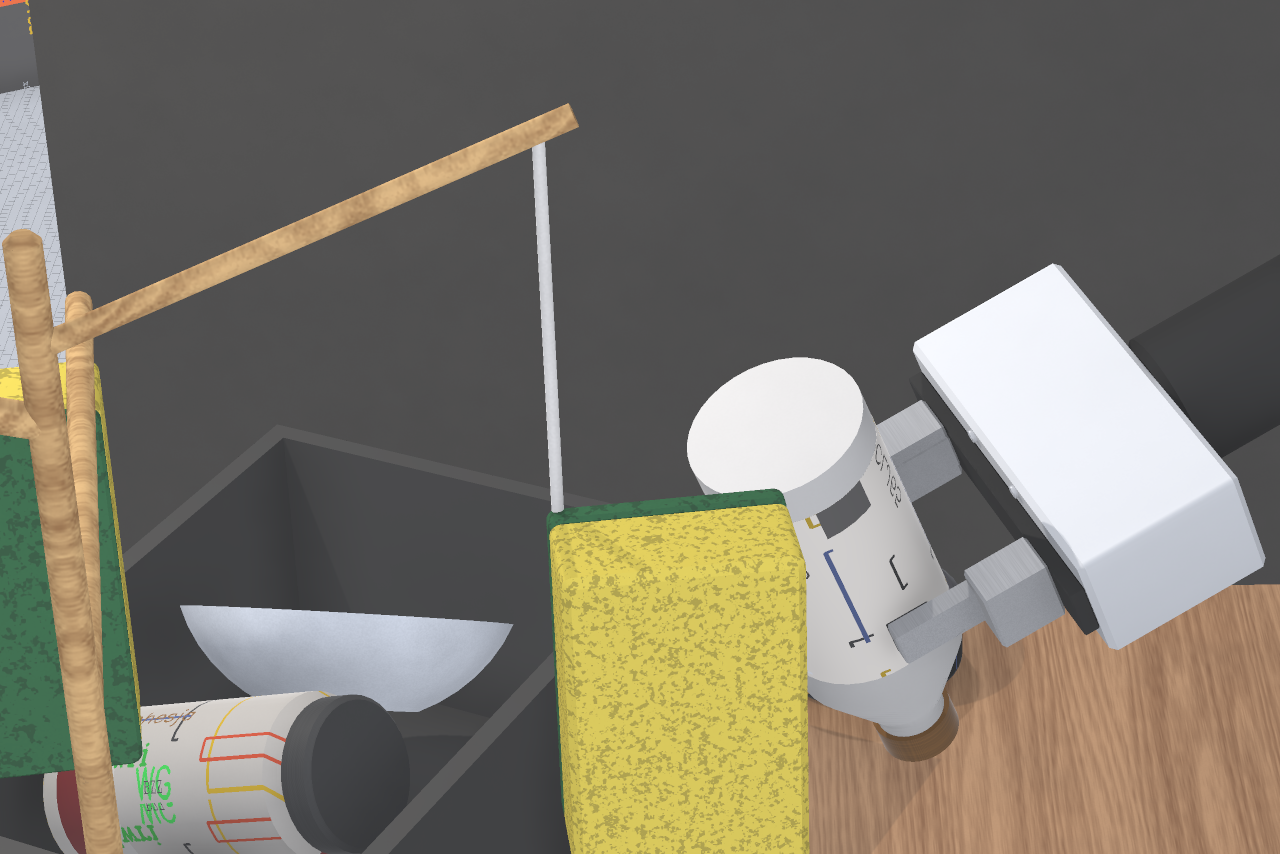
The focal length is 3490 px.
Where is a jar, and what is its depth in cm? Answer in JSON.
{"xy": [251, 778], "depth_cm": 127.2}
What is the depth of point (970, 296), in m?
1.80
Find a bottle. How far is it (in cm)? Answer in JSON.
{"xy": [841, 539], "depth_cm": 118.8}
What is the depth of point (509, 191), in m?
1.78
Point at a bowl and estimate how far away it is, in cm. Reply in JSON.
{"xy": [345, 652], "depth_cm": 132.8}
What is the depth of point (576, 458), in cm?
185.4
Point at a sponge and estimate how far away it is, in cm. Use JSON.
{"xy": [681, 675], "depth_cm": 79.1}
